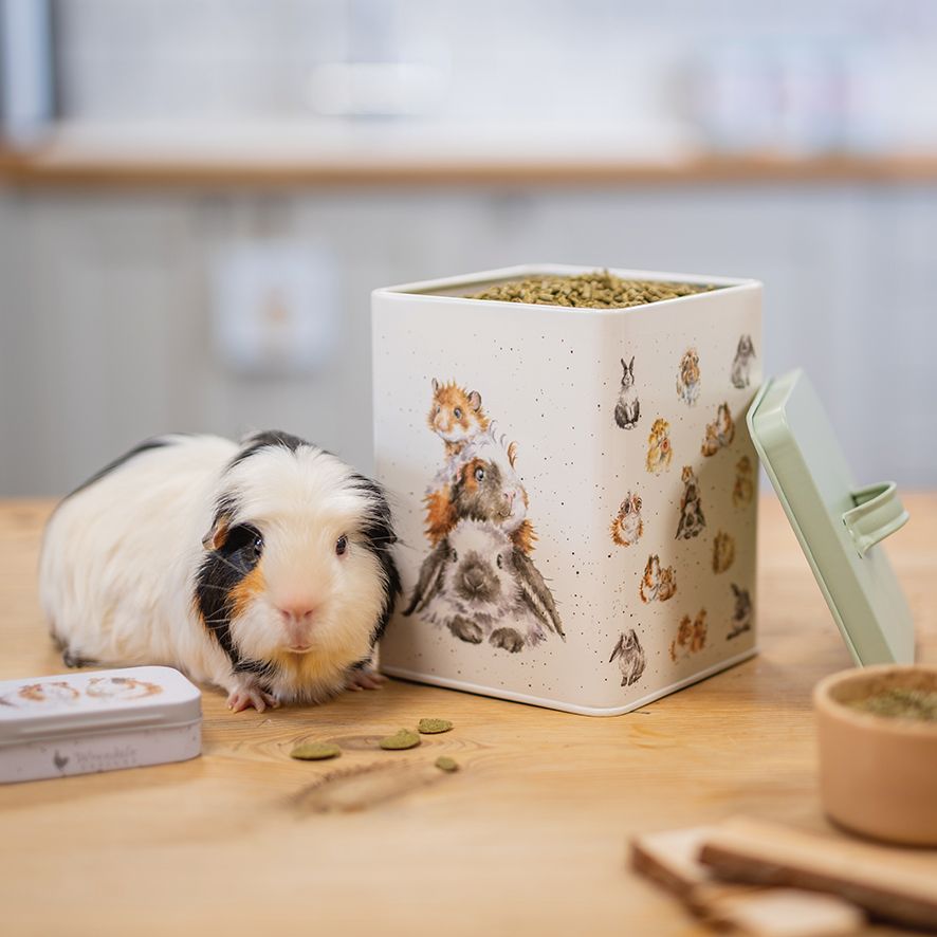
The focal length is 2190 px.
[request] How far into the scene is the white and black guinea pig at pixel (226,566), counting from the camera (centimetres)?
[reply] ~99.2 cm
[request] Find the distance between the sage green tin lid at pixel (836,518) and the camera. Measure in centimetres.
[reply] ~98.7 cm
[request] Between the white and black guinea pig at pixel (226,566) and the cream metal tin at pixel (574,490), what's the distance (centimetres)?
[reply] ~16.1 cm
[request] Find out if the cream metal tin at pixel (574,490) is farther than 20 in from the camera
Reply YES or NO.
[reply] YES
